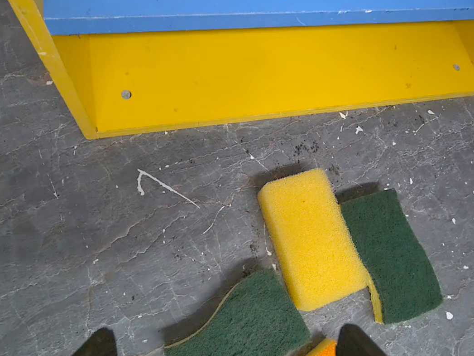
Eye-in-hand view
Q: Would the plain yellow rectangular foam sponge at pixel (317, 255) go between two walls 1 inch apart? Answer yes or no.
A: No
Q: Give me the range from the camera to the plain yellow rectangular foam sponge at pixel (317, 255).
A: 11.0 inches
